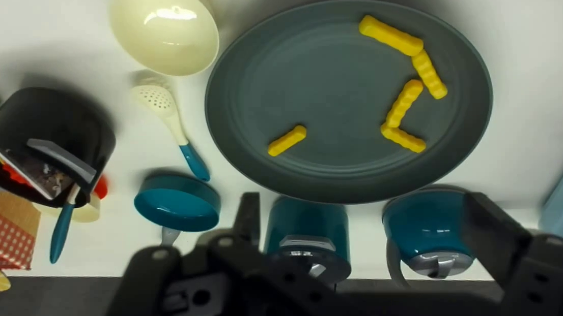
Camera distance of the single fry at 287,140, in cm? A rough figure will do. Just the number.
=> 40
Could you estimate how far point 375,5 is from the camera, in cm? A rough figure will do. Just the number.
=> 27
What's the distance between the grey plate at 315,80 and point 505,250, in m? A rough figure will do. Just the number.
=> 0.25
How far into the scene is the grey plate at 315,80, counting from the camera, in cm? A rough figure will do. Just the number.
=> 34
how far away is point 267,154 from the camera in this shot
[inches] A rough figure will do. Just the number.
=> 16
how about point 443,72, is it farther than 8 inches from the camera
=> Yes
